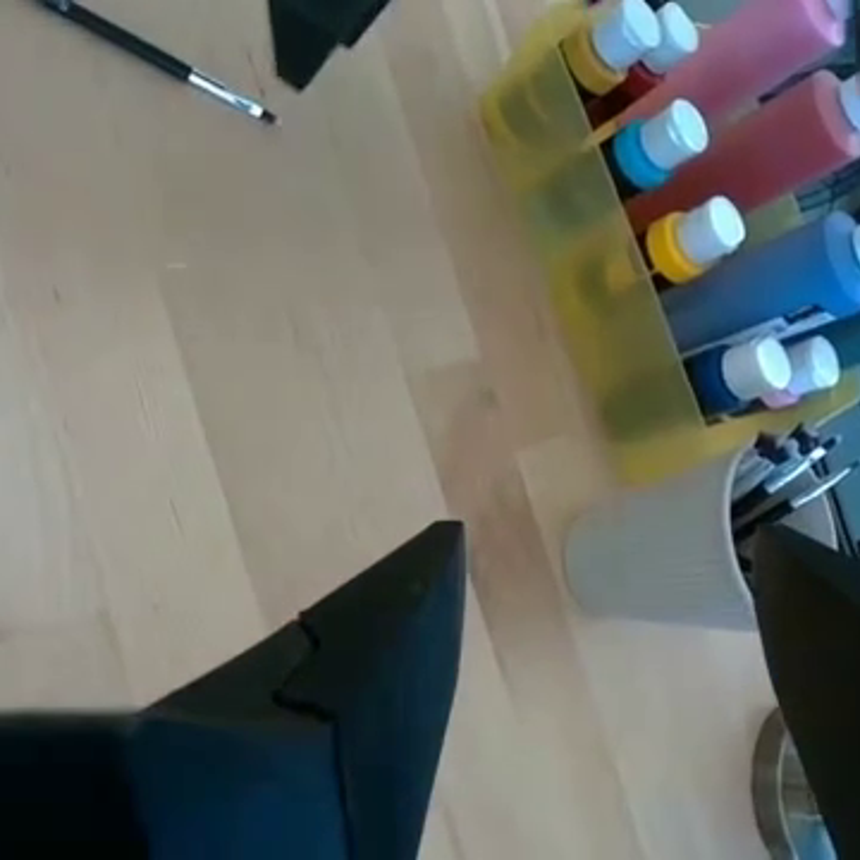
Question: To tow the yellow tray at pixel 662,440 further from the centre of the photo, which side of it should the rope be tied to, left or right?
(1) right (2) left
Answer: 1

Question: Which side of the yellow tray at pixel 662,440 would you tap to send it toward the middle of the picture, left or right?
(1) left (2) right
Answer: 2

